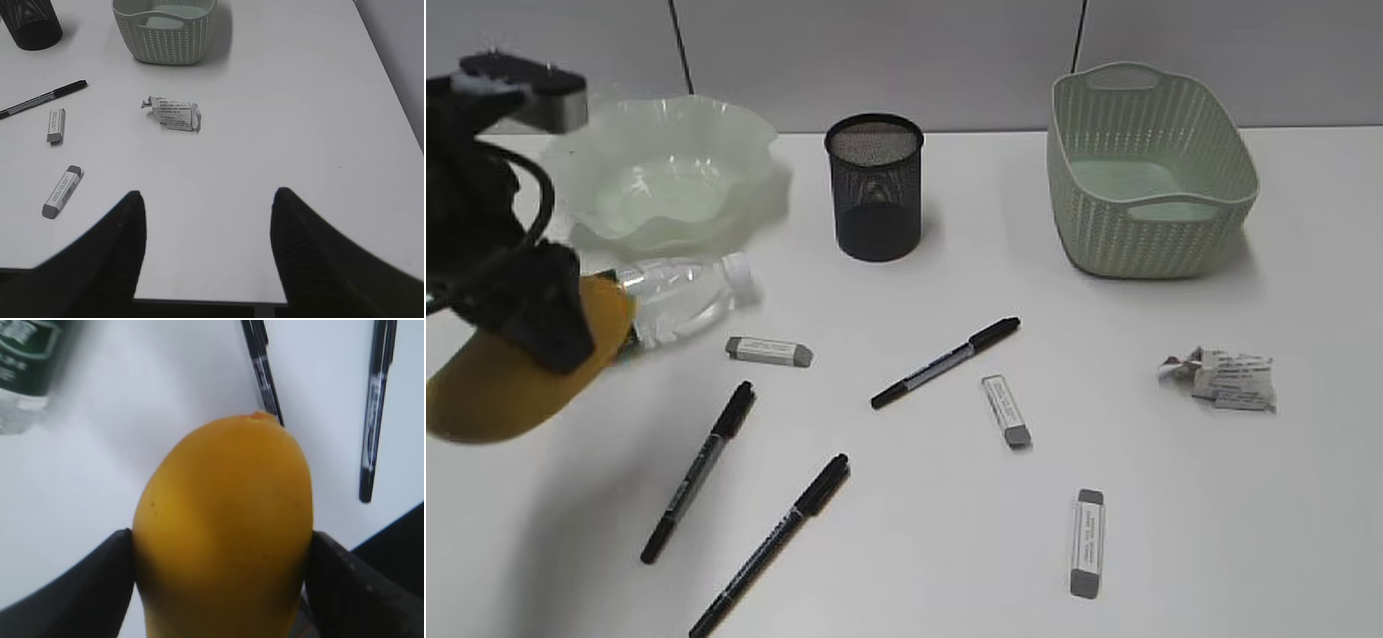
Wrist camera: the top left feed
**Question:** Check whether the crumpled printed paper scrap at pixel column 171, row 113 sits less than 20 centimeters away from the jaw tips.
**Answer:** No

